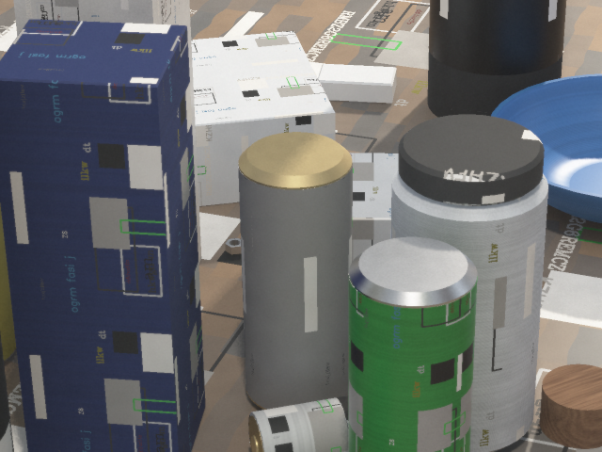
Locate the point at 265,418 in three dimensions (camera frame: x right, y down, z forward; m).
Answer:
(-0.016, 0.088, 0.791)

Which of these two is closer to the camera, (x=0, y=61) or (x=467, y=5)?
(x=0, y=61)

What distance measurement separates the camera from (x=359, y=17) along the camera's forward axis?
50.86 inches

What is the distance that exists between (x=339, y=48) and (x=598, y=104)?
0.22 meters

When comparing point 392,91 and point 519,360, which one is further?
point 392,91

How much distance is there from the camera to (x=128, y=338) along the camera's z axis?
0.76m

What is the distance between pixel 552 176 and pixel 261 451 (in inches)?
13.58

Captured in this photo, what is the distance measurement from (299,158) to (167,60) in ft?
0.33

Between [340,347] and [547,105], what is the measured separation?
1.046 feet

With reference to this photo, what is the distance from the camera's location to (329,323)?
0.82 metres

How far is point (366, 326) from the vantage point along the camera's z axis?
70.6cm

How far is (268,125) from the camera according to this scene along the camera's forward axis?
3.345 feet

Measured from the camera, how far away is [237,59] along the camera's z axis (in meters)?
1.09

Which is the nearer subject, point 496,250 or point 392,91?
point 496,250

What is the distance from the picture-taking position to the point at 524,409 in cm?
81.5

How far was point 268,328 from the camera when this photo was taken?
821 millimetres

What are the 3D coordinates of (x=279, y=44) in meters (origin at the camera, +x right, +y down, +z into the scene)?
(-0.014, -0.116, 1.112)
